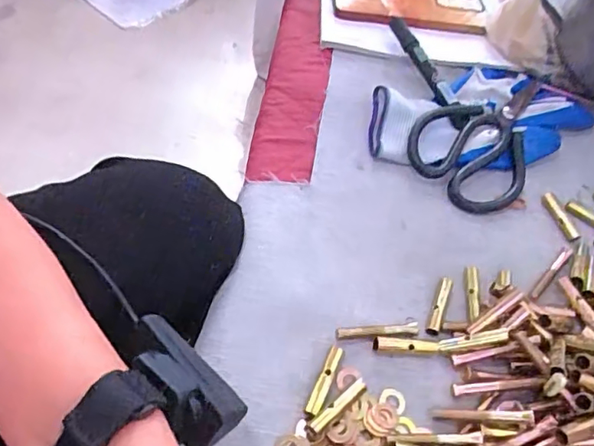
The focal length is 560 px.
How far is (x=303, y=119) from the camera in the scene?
46.8cm

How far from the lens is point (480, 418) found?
33.2 cm

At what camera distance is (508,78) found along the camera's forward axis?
50.3 centimetres

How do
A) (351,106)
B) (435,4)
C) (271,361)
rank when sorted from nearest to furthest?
(271,361)
(351,106)
(435,4)

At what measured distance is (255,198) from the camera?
41.3 centimetres

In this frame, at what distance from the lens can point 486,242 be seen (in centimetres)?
41.7

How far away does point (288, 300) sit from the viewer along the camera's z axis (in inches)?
14.59

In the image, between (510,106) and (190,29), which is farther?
(190,29)

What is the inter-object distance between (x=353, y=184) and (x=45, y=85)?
804mm

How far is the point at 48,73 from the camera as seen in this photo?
1.020 m

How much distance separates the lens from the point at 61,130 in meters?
1.027

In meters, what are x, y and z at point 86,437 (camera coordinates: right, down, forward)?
(-0.085, 0.087, 0.227)

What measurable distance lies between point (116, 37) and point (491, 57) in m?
0.808

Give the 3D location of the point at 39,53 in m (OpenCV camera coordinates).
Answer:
(-0.480, -0.316, 1.030)

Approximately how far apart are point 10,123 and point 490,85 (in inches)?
34.06

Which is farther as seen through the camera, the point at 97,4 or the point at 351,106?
the point at 97,4

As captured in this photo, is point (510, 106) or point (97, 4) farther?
point (97, 4)

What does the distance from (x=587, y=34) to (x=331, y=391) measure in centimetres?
38.4

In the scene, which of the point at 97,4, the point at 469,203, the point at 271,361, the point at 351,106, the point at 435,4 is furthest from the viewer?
the point at 97,4

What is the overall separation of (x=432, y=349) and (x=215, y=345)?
0.451ft

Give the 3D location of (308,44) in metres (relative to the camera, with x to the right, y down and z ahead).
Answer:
(0.010, -0.167, 0.519)

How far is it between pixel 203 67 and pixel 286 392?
0.895 metres

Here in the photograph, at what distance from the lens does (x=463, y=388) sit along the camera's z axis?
0.342m
